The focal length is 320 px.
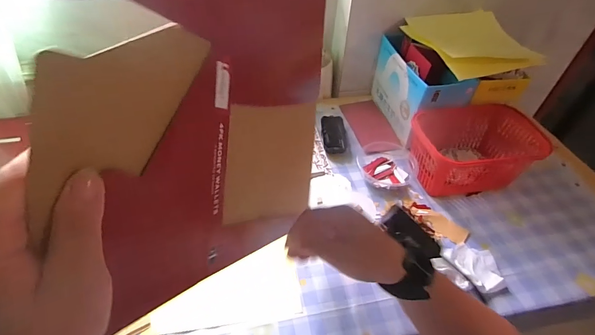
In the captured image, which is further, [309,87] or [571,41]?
[571,41]

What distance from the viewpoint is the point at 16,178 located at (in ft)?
0.484

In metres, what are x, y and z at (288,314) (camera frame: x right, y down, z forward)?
(-0.014, 0.209, 0.456)

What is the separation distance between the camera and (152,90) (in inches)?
8.12

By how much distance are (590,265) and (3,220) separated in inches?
29.54

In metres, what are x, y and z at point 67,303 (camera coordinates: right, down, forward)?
(-0.108, 0.064, 0.150)

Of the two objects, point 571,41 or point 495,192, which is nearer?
point 495,192

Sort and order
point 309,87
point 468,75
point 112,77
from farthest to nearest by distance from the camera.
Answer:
1. point 468,75
2. point 309,87
3. point 112,77

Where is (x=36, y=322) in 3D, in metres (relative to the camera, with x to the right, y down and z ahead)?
(-0.118, 0.070, 0.144)

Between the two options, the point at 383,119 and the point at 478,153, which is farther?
the point at 383,119

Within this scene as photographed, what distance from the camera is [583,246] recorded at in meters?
0.551

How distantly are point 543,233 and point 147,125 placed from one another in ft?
2.190

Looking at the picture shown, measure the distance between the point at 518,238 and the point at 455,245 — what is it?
125 millimetres

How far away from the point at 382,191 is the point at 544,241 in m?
0.287

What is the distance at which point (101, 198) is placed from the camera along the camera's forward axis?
0.573 ft

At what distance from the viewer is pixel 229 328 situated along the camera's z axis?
1.451ft

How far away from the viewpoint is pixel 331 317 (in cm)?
45.5

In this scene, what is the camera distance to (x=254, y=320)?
1.479 ft

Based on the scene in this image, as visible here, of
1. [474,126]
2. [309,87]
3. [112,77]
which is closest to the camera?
[112,77]

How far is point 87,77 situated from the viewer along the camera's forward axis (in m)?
0.169

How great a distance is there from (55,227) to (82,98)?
0.219 feet

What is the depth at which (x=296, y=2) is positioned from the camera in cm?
41.4

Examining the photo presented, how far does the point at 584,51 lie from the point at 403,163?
0.865m
